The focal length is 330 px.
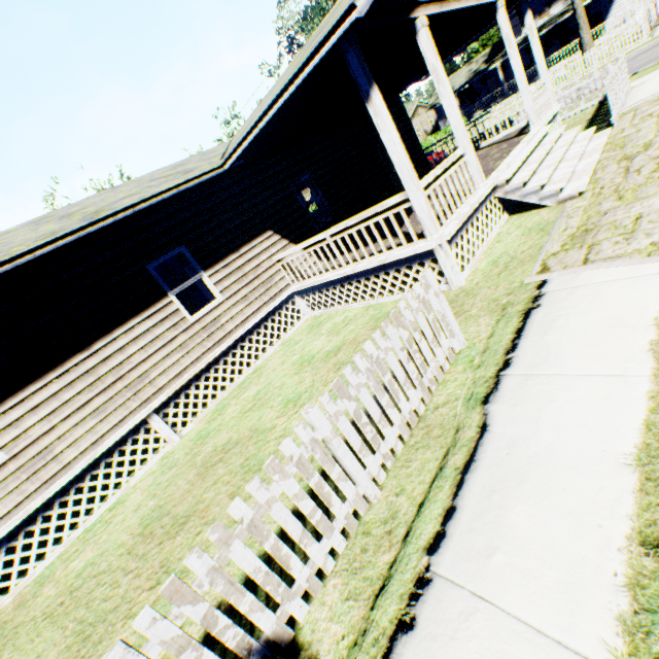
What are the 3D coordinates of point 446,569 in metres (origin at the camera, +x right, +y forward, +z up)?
(0.87, 2.47, -1.80)

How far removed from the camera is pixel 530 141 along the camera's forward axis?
919cm

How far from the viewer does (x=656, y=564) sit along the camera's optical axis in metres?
1.91

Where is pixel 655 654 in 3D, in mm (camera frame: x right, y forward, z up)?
(1641, 1659, -1636)

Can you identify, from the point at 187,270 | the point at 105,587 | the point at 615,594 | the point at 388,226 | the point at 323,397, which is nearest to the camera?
the point at 615,594

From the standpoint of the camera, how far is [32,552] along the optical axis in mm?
5965

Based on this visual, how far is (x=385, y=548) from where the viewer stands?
2.95m

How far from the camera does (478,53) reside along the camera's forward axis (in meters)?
51.7

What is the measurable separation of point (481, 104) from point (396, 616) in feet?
176

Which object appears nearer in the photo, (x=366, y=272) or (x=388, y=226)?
(x=366, y=272)

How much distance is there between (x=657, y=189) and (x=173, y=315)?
9482 millimetres

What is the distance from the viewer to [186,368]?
7805 millimetres

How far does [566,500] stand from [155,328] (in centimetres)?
769

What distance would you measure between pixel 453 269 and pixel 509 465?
4.23 m

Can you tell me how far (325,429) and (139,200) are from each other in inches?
235

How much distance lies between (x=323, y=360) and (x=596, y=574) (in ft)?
17.5

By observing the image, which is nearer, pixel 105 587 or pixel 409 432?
pixel 409 432

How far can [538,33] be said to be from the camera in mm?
31922

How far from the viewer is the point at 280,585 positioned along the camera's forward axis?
265cm

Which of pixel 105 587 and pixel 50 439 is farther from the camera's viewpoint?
pixel 50 439

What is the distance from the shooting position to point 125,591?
432 cm

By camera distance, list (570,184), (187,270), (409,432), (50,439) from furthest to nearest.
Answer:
1. (187,270)
2. (570,184)
3. (50,439)
4. (409,432)

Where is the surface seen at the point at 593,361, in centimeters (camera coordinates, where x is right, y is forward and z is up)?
(262, 327, -32)
